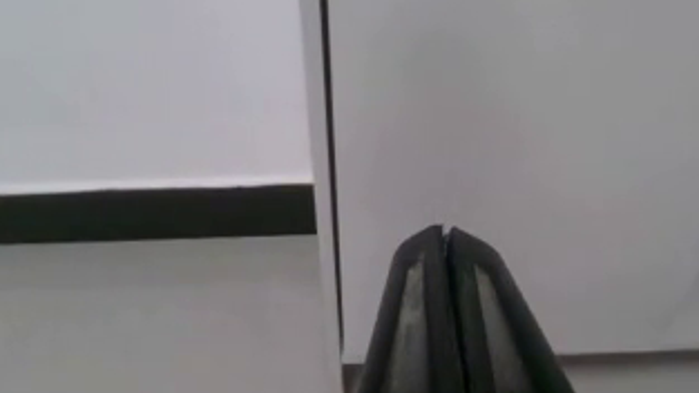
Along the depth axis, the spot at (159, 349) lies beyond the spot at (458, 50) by 30 cm.
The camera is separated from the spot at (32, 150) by 65 cm.
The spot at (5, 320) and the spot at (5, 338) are 2 cm apart.
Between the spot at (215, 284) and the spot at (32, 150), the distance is 20 cm.
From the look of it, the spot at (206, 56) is 60 cm from the camera.
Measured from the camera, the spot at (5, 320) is 65 cm away.
